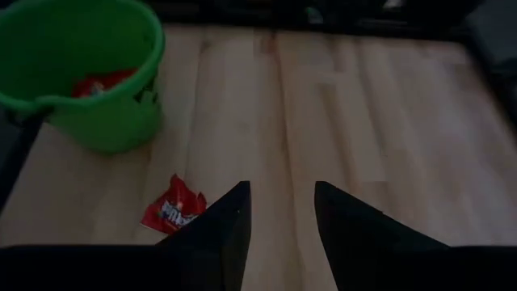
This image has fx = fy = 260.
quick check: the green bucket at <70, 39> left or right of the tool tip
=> left
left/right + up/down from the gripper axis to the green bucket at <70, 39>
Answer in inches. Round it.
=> left 9 in, then up 3 in
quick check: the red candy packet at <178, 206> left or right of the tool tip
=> left
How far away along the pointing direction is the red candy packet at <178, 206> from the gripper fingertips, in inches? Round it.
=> 6 in
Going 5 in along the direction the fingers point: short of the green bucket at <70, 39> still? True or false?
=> true
